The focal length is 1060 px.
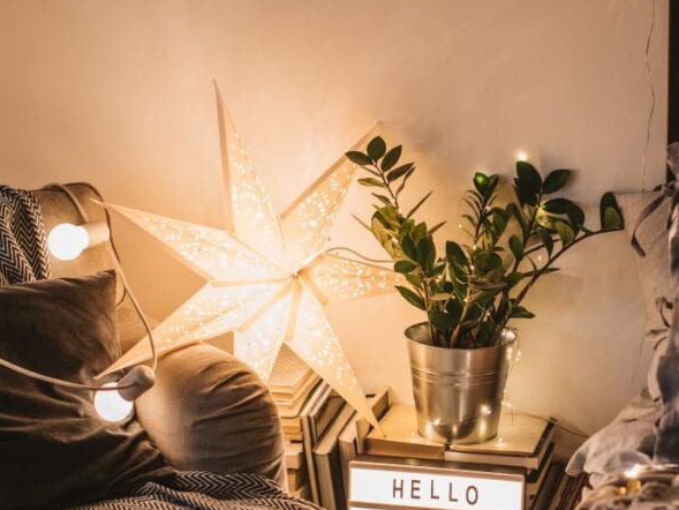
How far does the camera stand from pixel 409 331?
213 cm

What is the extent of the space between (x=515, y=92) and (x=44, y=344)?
1.04 metres

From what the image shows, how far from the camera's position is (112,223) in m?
2.56

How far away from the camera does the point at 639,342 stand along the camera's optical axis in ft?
7.22

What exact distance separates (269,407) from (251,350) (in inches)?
10.6

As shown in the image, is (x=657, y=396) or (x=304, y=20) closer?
(x=657, y=396)

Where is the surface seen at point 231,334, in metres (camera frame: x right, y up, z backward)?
(-0.25, -0.18, -2.50)

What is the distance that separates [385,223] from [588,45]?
54 centimetres

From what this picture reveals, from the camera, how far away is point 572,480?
7.04 ft

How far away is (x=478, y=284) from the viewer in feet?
6.58

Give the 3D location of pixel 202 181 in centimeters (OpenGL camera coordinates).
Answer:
(-31, 17, -244)

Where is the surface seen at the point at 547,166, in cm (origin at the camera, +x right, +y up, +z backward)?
(43, 18, -218)

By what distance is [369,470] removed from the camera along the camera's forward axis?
6.84ft

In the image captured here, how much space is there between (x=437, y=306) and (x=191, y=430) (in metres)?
0.53

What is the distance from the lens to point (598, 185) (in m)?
2.16

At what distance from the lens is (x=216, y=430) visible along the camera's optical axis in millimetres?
1819

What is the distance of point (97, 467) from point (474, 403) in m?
0.71

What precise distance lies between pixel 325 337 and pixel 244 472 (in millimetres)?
393

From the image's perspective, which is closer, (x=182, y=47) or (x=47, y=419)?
(x=47, y=419)

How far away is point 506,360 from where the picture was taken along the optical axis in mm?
2066

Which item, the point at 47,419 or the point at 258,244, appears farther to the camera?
the point at 258,244
